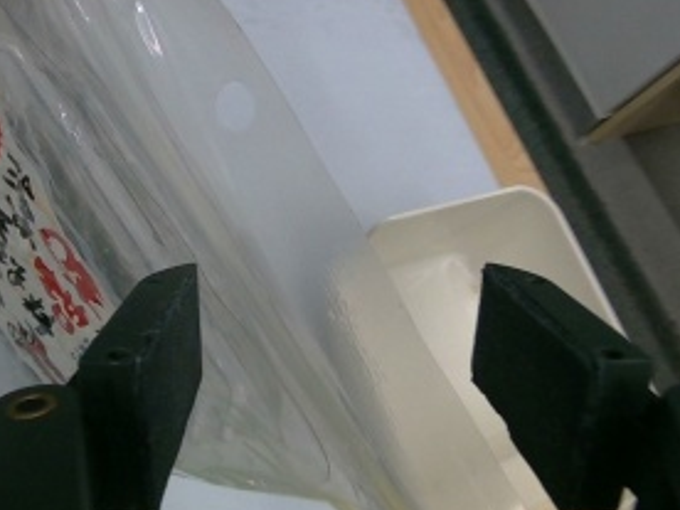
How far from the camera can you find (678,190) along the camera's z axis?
5.080 feet

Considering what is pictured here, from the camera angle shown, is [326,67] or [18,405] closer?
[18,405]

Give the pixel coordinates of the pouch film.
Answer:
[144, 158]

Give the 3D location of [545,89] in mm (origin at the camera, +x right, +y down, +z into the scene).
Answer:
(559, -452, 1528)

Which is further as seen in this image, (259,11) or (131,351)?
(259,11)

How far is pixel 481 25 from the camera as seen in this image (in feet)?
5.072

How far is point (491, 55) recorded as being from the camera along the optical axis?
151.0 cm

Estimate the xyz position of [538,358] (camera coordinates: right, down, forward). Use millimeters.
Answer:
(30, 16, 85)

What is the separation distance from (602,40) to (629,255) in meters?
0.536

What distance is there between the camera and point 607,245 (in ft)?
4.513

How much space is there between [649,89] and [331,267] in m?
1.276

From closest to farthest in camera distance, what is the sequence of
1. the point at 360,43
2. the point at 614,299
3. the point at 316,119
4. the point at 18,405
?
the point at 18,405 → the point at 316,119 → the point at 360,43 → the point at 614,299

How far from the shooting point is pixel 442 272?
0.403m

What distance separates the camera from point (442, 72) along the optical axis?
1.720 feet

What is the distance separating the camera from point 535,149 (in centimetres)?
142.6

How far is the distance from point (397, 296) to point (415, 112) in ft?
0.589

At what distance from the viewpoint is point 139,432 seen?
0.216 feet

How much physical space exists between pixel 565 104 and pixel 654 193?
1.102ft
